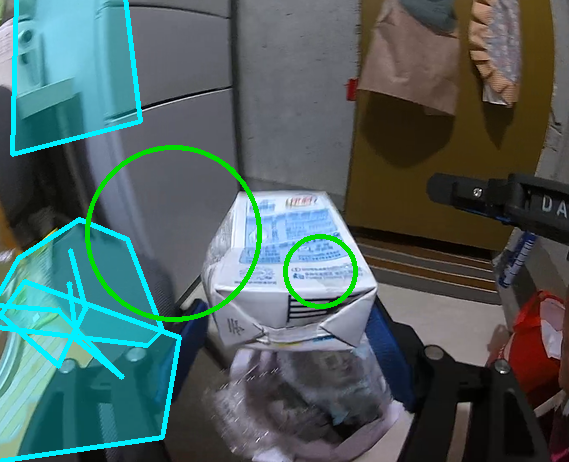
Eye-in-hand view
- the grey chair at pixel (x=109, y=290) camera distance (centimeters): 23.4
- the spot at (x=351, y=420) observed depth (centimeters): 30.4
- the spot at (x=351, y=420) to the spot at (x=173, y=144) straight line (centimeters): 72.1
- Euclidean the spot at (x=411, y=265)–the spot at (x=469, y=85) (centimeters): 70.1
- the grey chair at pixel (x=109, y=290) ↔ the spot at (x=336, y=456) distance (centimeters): 34.8
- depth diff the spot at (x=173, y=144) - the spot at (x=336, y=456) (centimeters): 38.0
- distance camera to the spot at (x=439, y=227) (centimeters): 88.3
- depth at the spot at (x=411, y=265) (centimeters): 92.4
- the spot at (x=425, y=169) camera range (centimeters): 77.0
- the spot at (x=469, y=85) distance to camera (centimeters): 55.8
